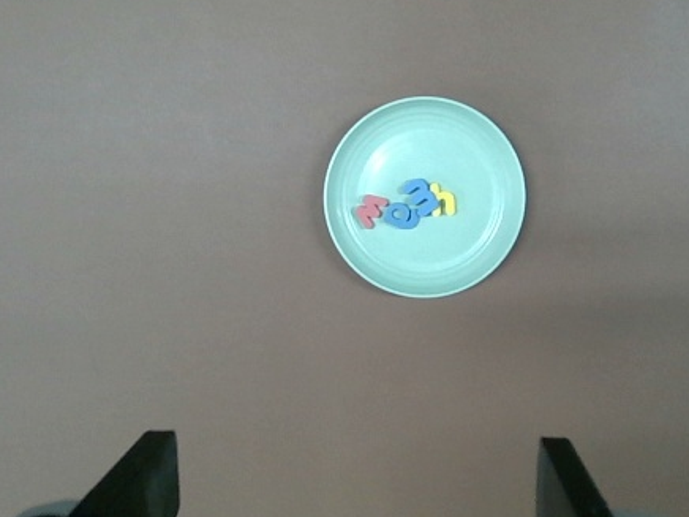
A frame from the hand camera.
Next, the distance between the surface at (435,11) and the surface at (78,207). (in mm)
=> Around 420 mm.
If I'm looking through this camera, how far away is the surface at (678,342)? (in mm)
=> 627 mm from the camera.
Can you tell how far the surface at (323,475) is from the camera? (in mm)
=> Roughly 686 mm.
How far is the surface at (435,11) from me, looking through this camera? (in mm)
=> Roughly 597 mm.
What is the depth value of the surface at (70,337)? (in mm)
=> Approximately 685 mm.
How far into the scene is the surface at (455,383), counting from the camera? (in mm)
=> 656 mm or so.
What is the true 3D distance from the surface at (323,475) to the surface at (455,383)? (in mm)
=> Best guess: 179 mm.
